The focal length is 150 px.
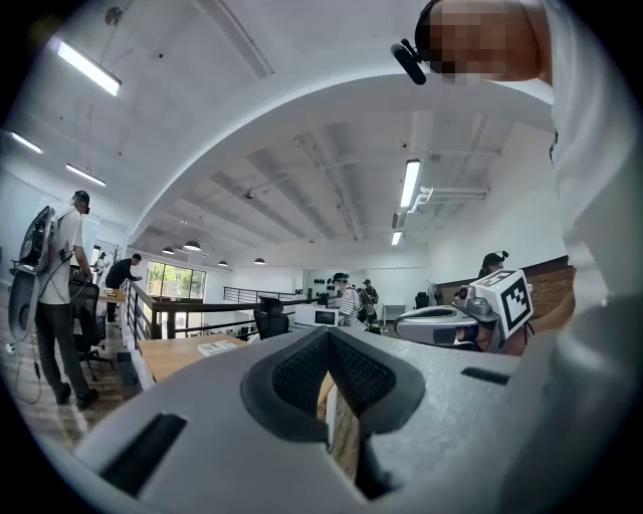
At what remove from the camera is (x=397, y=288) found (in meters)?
5.437

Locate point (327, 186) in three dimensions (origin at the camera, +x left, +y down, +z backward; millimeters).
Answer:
(-79, -1400, -2962)

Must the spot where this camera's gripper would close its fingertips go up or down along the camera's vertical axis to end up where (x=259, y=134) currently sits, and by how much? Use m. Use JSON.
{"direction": "up", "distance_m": 0.800}

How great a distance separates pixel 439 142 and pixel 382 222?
318.4 centimetres

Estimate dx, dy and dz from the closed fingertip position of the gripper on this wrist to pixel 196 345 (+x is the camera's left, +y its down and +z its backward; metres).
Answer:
(0.953, 0.633, -0.722)

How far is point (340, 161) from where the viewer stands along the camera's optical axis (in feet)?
8.205

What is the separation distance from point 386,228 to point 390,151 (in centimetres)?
321.6

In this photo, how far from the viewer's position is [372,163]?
8.103 feet

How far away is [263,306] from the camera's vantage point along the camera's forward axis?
1.460 metres

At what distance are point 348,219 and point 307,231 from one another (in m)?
2.389

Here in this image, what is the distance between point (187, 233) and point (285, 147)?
6.057m

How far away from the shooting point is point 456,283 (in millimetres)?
3300

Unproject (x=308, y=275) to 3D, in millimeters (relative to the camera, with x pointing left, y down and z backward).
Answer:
(619, 934, -6525)

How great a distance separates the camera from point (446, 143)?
5.468 feet

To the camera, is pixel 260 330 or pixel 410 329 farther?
pixel 260 330

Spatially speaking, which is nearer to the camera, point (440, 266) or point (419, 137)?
point (419, 137)

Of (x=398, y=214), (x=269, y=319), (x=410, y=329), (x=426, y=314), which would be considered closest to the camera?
(x=410, y=329)

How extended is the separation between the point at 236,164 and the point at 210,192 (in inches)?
60.19

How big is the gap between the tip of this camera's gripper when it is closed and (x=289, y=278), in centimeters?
655.3

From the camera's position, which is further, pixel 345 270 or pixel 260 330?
pixel 345 270

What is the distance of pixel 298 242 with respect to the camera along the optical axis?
22.312 ft

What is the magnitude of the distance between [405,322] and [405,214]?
3.303 metres

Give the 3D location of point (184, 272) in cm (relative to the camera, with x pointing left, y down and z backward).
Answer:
(665.0, 88.6, -575.4)

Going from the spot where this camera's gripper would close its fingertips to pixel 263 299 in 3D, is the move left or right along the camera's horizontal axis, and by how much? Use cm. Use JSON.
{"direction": "left", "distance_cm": 61.6}

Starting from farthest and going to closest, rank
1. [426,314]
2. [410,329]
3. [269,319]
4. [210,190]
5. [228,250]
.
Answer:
[228,250]
[210,190]
[269,319]
[426,314]
[410,329]

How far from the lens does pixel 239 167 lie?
2804 mm

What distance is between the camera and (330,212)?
4676mm
